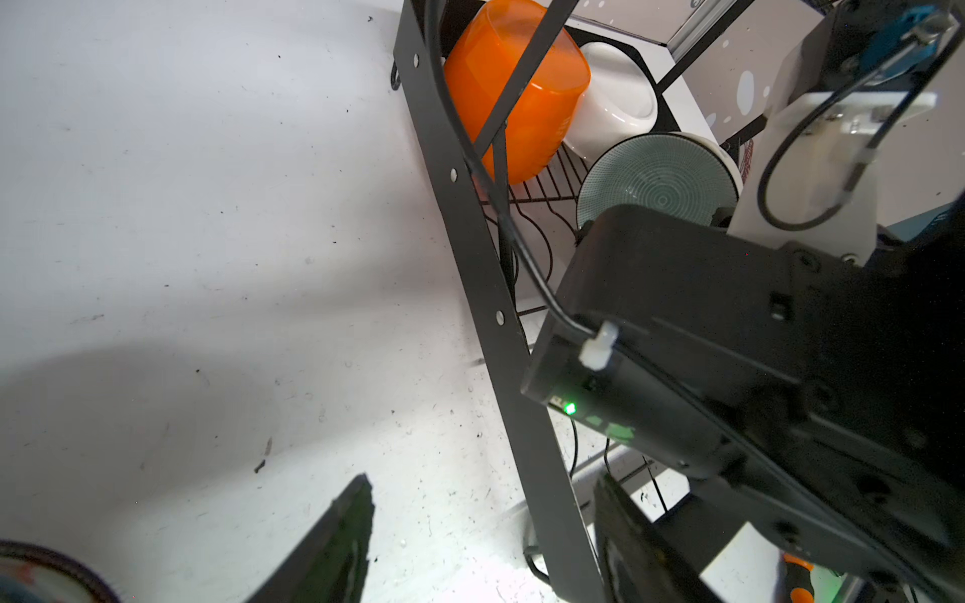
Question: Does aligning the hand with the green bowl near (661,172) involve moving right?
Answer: yes

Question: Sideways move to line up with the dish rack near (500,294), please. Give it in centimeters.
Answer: I'd say 1.4 centimeters right.

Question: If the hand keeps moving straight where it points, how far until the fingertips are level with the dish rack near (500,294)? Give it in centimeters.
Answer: About 11.8 centimeters, forward only.

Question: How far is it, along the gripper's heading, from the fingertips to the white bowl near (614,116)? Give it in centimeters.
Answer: Around 28.4 centimeters to go.

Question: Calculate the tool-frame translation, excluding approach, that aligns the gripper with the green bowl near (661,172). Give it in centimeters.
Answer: Move 14.1 centimeters right and 4.9 centimeters up.

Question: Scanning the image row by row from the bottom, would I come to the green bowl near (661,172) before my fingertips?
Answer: No.

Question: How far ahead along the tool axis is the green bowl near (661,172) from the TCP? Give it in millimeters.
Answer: 207 millimeters along the approach axis.

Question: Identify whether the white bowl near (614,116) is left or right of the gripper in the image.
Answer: Right, judging by the image.

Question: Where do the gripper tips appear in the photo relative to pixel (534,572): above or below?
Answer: The gripper tips appear above pixel (534,572) in the photo.

